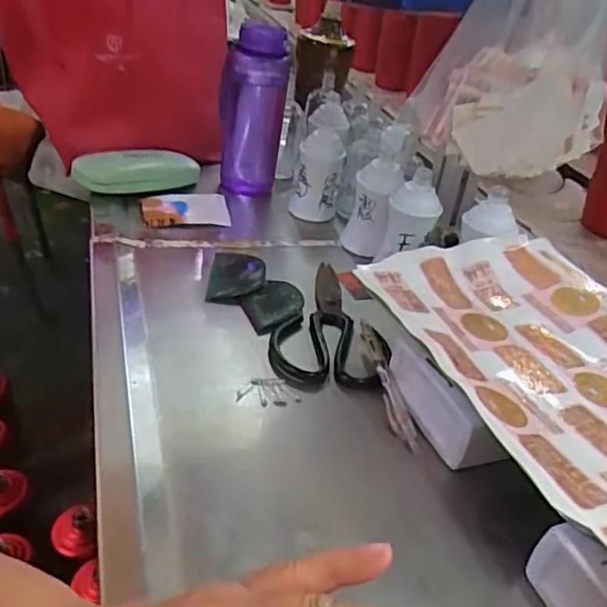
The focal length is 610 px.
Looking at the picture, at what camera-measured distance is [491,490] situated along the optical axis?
43.1cm

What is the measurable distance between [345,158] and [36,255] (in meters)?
1.291

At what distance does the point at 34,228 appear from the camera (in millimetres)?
1701

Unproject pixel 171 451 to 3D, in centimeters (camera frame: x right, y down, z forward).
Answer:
(-9.3, 10.4, 42.8)

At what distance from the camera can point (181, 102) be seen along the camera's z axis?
0.769 meters

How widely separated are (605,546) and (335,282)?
0.359 meters

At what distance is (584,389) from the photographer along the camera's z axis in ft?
1.495

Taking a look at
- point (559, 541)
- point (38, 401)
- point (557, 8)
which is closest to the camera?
point (559, 541)

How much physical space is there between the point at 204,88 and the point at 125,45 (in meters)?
0.110

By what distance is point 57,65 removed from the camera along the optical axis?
0.719m

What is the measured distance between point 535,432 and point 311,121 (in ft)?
1.779

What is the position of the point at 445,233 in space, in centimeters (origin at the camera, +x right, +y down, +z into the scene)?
(16.3, -8.1, 69.8)

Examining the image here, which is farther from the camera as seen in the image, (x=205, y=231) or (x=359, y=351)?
(x=205, y=231)

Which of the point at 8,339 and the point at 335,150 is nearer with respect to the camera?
the point at 335,150

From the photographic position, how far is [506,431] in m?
0.392

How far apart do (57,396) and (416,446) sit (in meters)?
1.299

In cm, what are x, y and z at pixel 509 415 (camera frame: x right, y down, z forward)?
(13.9, 7.5, 40.9)

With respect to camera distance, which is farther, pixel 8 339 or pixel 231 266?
pixel 8 339

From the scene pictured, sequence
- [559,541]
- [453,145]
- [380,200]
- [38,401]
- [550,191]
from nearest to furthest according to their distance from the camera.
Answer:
[559,541] < [453,145] < [380,200] < [550,191] < [38,401]

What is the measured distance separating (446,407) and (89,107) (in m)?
0.588

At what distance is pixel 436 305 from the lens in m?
0.525

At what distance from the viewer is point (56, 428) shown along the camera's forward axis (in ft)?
4.793

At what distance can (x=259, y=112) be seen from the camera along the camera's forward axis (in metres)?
0.769
